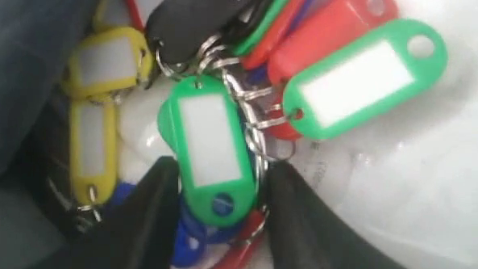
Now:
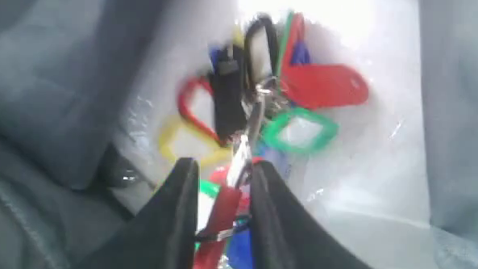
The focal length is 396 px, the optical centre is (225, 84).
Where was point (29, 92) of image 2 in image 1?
out of view
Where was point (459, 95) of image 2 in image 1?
out of view
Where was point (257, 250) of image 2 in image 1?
on the gripper
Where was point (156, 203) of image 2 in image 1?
on the gripper
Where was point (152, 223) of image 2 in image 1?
on the gripper
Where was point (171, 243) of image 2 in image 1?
on the gripper
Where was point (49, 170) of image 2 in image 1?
out of view
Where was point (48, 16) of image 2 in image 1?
out of view
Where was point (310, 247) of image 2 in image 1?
on the gripper
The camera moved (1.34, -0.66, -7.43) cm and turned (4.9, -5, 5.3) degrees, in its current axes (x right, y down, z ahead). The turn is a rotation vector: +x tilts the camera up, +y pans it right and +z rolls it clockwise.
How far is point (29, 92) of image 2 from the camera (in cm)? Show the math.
Match in image 1: out of view, so can't triangulate
Depth ≈ 20.3 cm
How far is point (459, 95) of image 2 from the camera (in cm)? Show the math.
Match in image 1: out of view, so can't triangulate
Depth ≈ 13.2 cm
